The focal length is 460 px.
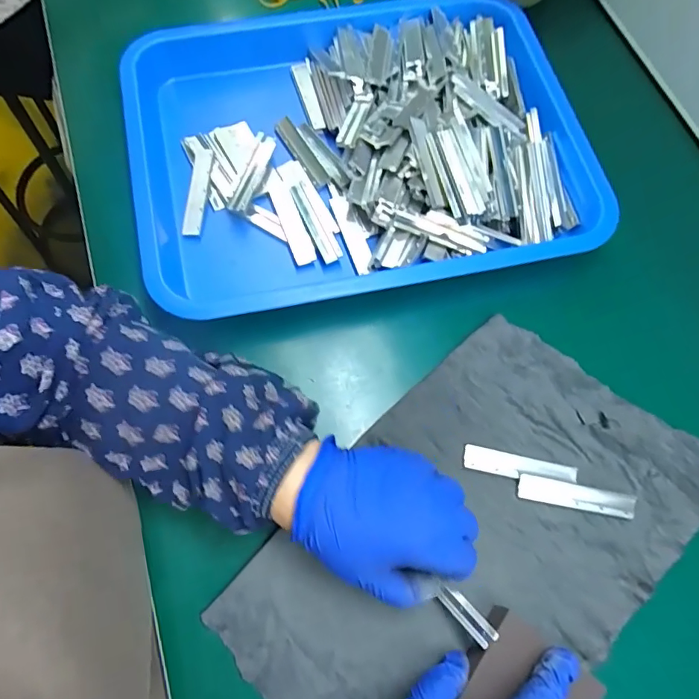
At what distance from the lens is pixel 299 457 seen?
265 mm

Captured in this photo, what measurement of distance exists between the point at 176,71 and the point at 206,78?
2.9cm

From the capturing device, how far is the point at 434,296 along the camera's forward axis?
380mm

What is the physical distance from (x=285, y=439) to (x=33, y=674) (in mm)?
158

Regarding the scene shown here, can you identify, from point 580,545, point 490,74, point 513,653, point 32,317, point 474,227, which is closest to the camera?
point 32,317

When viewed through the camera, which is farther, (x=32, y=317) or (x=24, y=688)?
(x=32, y=317)

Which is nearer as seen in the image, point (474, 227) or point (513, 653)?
point (513, 653)

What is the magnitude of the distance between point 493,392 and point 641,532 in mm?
140

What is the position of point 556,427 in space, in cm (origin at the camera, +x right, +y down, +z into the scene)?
(15.7, 6.1, 36.1)

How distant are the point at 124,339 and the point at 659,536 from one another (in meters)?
0.388

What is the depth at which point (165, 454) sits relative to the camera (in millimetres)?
270

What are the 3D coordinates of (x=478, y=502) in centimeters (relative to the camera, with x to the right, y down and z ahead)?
(9.2, 11.2, 33.4)

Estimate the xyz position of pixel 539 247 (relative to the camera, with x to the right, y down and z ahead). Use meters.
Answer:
(0.148, -0.078, 0.383)

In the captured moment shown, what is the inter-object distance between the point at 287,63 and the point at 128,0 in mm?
226

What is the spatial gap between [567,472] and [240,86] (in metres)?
0.467

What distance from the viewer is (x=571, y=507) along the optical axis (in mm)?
335

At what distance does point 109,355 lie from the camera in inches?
10.26

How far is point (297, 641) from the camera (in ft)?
0.930

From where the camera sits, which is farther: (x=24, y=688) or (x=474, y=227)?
(x=474, y=227)

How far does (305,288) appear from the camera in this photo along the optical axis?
353 millimetres

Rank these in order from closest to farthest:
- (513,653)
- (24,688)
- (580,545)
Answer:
1. (24,688)
2. (513,653)
3. (580,545)

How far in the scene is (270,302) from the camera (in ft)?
1.138

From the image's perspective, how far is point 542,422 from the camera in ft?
1.186
